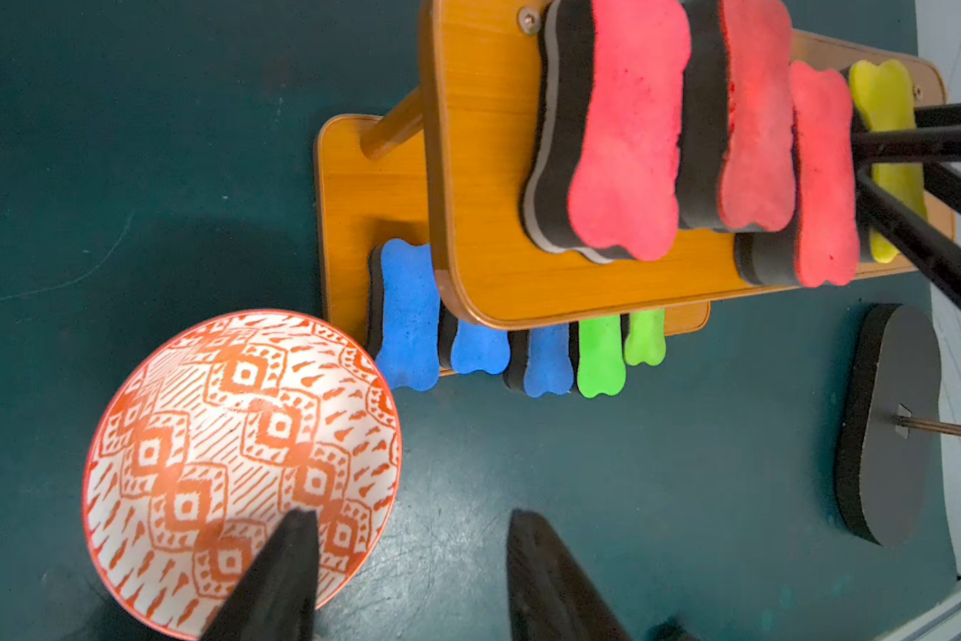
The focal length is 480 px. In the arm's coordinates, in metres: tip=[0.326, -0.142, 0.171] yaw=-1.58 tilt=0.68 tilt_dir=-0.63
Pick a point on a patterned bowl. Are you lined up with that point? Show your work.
Patterned bowl: at (248, 427)
Spot straight below the gripper: (285, 405)
Error right in the image ≈ -0.016 m
Error up in the image ≈ -0.009 m
Image right, in the arm's axes = (cos(yaw), sin(yaw)) = (cos(-1.58), sin(-1.58)) = (-0.009, -1.000)
Image up, in the arm's axes = (-sin(yaw), cos(yaw)) = (1.000, -0.009)
Move = error right · image right + error up · image up = -0.016 · (-0.009, -1.000) + (-0.009) · (1.000, -0.009) = (-0.009, 0.016) m
Goal = tip + move = (0.326, -0.142) + (-0.009, 0.016) = (0.317, -0.126) m
Distance to move = √((-0.009)² + 0.016²) = 0.018 m
Lined up (within 0.02 m)? 0.018 < 0.02, so yes
